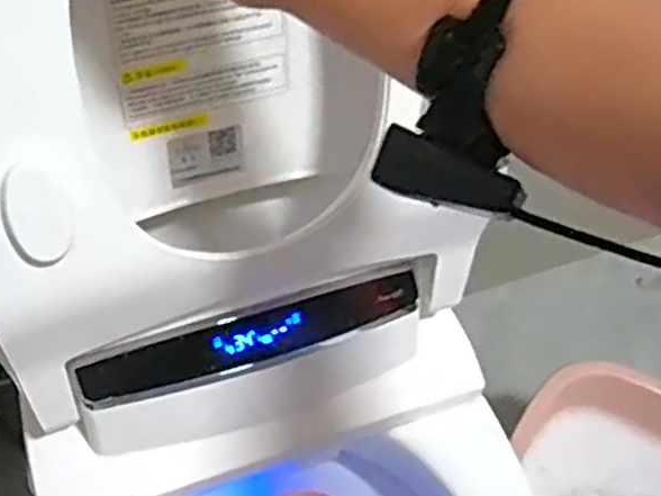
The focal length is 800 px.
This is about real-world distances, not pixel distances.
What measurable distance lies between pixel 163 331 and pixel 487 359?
0.694m

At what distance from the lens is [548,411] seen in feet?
3.286

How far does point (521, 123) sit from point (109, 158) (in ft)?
1.070

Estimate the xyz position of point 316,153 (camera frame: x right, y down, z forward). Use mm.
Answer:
(-13, -74, 657)

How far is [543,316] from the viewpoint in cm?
115.4

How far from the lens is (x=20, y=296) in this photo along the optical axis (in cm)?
49.4

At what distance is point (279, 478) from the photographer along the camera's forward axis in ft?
2.560

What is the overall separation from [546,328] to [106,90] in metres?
0.778

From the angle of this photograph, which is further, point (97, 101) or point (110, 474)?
point (110, 474)

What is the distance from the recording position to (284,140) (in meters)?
0.640

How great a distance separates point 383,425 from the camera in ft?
2.388

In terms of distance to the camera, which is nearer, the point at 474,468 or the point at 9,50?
the point at 9,50

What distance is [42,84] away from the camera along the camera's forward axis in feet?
1.523

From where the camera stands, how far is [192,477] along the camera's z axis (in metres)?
0.661

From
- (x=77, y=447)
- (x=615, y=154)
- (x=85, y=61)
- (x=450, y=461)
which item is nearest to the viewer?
(x=615, y=154)

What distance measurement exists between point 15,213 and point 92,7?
152mm

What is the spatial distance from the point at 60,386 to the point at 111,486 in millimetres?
115

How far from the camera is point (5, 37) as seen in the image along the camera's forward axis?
17.61 inches

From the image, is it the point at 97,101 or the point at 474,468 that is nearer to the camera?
the point at 97,101

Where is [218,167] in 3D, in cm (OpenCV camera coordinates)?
(-8.8, -6.2, 62.4)

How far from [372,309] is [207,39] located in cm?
25.2

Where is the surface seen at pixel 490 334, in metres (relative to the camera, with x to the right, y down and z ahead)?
(0.227, 0.127, 1.187)

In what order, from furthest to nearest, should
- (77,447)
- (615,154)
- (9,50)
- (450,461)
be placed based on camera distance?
1. (450,461)
2. (77,447)
3. (9,50)
4. (615,154)
